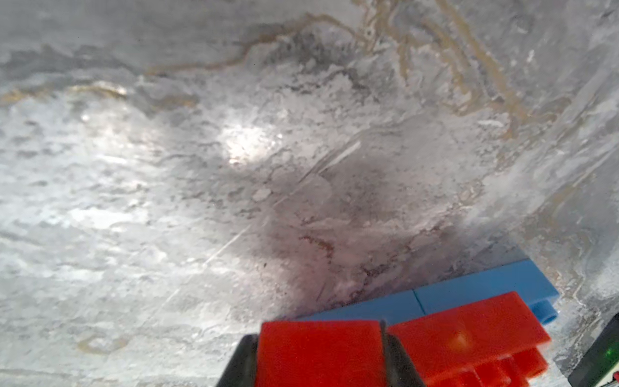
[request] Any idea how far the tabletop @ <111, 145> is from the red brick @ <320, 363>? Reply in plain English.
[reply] Straight line: 69 mm.
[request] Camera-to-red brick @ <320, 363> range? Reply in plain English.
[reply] Estimated at 86 mm.
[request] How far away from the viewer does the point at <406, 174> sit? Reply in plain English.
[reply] Approximately 103 mm.
